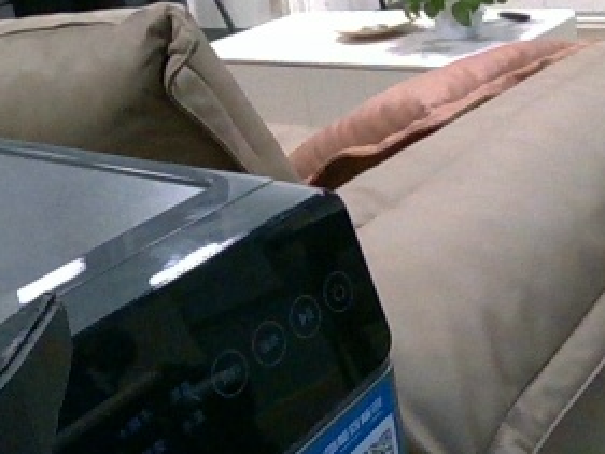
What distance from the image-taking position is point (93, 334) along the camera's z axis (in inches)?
11.58

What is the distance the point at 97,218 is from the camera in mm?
408

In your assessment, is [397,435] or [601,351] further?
[601,351]

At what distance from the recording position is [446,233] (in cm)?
66.4

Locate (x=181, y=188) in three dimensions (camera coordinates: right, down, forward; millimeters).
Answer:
(-59, -19, 424)

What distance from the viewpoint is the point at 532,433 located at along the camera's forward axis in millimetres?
560

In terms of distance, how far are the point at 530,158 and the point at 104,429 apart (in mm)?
573

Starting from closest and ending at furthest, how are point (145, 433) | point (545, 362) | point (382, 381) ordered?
point (145, 433) < point (382, 381) < point (545, 362)

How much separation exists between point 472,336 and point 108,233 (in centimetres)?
27.6

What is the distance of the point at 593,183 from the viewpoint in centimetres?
75.3

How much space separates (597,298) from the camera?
0.68m

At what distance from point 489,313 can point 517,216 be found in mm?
132

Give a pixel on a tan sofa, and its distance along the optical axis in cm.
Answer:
(565,227), 69.5 cm

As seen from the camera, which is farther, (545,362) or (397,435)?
(545,362)

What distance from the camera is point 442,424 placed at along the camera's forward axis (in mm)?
507

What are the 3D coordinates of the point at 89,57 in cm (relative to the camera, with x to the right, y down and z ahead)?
(-19.9, -16.0, 80.2)

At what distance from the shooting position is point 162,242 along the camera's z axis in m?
0.36

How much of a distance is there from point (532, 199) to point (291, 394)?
42.1 cm
